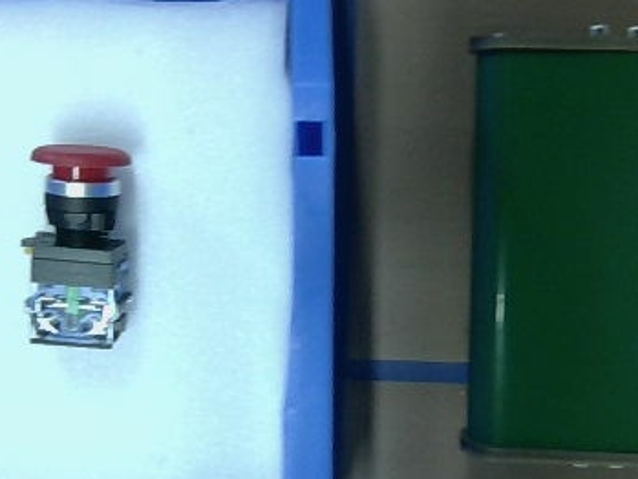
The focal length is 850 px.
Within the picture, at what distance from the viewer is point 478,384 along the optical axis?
1.078ft

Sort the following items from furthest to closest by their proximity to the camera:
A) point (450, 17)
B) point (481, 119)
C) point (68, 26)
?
point (450, 17) > point (68, 26) > point (481, 119)

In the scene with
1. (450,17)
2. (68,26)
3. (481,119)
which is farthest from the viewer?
(450,17)

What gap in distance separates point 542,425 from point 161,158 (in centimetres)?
18.5

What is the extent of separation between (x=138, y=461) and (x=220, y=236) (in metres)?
0.104

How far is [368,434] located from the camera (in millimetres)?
396

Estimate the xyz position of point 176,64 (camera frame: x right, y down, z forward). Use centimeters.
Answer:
(-5.9, -7.2, 34.7)

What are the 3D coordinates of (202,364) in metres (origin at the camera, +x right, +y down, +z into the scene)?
(-0.050, 0.053, 0.359)

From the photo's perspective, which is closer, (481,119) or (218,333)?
(481,119)

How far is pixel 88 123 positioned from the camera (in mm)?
351

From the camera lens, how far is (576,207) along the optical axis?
0.319m

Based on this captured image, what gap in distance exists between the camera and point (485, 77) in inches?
12.39

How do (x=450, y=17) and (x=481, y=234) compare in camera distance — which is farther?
(x=450, y=17)

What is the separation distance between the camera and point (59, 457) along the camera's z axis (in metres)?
0.365

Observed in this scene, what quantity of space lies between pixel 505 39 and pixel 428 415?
17.9 cm

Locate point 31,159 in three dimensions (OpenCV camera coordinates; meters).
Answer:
(-0.110, -0.031, 0.324)

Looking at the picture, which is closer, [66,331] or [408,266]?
[66,331]

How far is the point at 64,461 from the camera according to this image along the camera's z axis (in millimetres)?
365

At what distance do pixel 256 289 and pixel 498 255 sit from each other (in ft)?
0.331

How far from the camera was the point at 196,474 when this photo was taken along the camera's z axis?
36.4 cm

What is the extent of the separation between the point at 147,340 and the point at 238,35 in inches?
5.25

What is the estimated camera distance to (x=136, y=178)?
1.156 ft

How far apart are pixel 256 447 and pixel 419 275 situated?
105 millimetres
